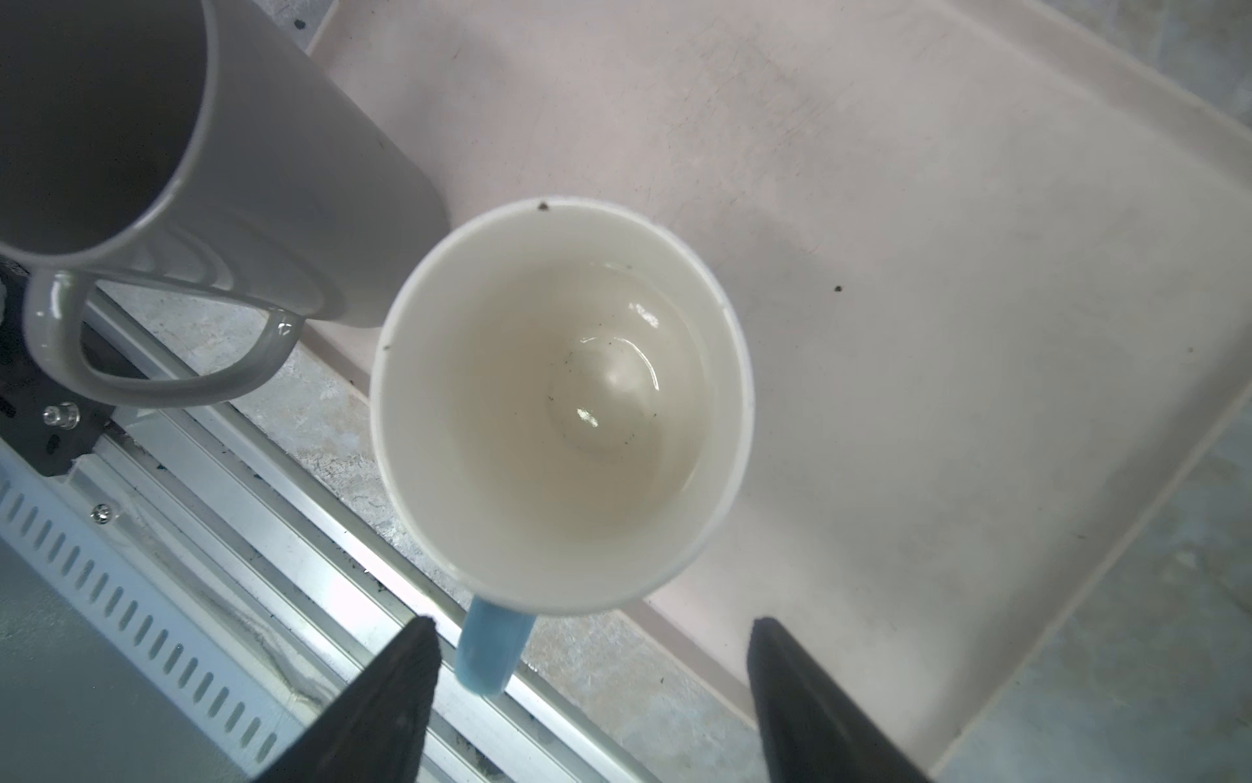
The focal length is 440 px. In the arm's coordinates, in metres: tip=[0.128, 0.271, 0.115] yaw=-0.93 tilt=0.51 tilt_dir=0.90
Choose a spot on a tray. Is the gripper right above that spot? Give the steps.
Tray: at (949, 271)
Going straight down, the gripper lands at: (620, 518)
Gap right in the image ≈ 0.132 m
Gap up in the image ≈ 0.097 m
Image right, in the arm's axes = (cos(yaw), sin(yaw)) = (cos(-0.93), sin(-0.93)) = (0.598, -0.802)
Image up, in the arm's axes = (-sin(yaw), cos(yaw)) = (0.802, 0.598)
Move = gap right × image right + gap up × image up = 0.132 × (0.598, -0.802) + 0.097 × (0.802, 0.598) = (0.157, -0.048) m
Goal = tip + move = (0.128, 0.271) + (0.157, -0.048) = (0.285, 0.223) m
Distance to move = √(0.157² + (-0.048)²) = 0.164 m
Lined up (within 0.02 m)? 0.164 ≥ 0.02, so no
